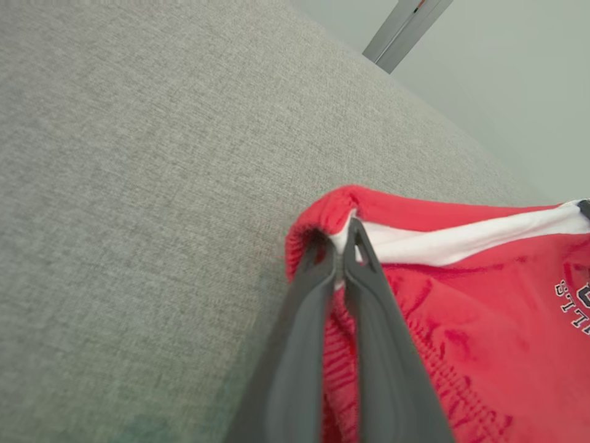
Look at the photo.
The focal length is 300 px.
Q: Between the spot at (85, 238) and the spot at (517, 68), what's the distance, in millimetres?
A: Around 712 millimetres
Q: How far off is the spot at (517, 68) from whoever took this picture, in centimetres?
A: Around 51.5 centimetres
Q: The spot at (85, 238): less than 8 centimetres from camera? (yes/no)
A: No
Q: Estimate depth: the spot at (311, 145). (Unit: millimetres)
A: Around 171 millimetres
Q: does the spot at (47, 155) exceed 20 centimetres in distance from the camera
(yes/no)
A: No
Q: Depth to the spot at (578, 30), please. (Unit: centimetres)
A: Around 44.1 centimetres
